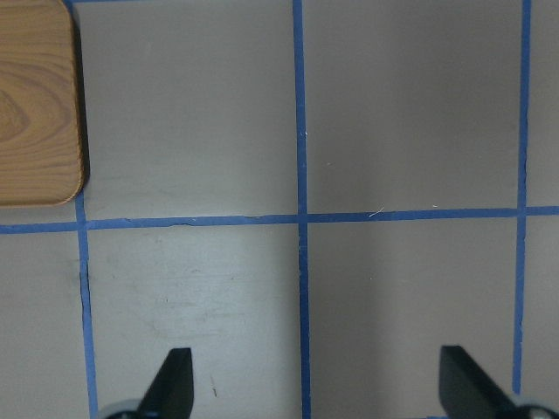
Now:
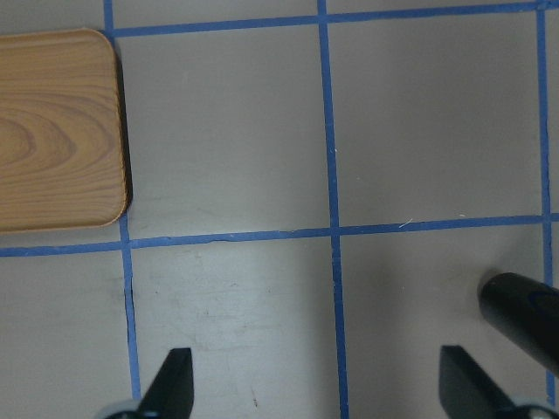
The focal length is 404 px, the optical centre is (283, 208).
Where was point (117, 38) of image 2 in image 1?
[75, 3]
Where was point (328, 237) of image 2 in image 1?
[295, 225]
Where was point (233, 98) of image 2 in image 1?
[199, 73]
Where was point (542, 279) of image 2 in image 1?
[514, 273]
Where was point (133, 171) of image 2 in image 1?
[90, 148]
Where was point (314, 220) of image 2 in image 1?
[281, 206]
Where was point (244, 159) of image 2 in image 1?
[210, 139]
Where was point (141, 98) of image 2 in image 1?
[100, 69]
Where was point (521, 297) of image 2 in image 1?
moved
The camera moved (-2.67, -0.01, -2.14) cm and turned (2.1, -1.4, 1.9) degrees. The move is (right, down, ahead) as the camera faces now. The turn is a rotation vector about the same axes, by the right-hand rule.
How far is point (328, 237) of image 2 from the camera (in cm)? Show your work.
In image 1: (295, 225)
Lens distortion: small
Without the rotation = (295, 225) rotated by (-2.1, 1.4, -1.9) degrees = (306, 239)
Disparity in x = 306 - 328 = -22 px
Pixels from centre = 306 - 283 = 23 px
Depth = (focal length * move right - pixels from centre * move ahead) / disparity = (404 * (-2.67) - 23 * (-2.14)) / (-22) = (-1078.68 - (-49.22)) / (-22) = -1029.46 / (-22) = 46.8 cm
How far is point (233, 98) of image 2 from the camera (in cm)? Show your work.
In image 1: (199, 73)
Lens distortion: small
Without the rotation = (199, 73) rotated by (-2.1, 1.4, -1.9) degrees = (206, 93)
Disparity in x = 206 - 233 = -27 px
Pixels from centre = 206 - 283 = -77 px
Depth = (focal length * move right - pixels from centre * move ahead) / disparity = (404 * (-2.67) - (-77) * (-2.14)) / (-27) = (-1078.68 - 164.78) / (-27) = -1243.46 / (-27) = 46.1 cm
